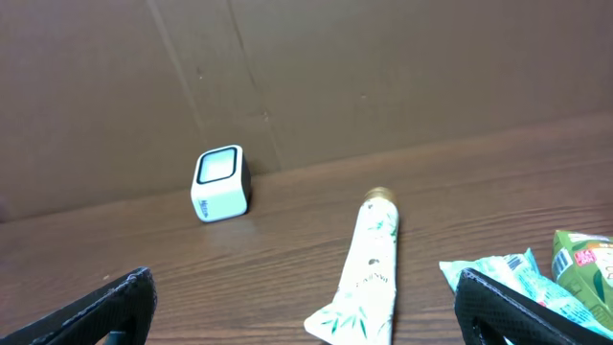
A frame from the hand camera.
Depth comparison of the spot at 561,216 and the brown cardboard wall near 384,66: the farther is the brown cardboard wall near 384,66.
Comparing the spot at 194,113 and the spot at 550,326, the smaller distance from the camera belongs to the spot at 550,326.
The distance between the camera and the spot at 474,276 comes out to 8.6 centimetres.
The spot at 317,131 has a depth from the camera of 62.8 centimetres.
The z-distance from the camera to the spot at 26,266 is 56.2 centimetres.
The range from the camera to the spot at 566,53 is 51.9 centimetres.
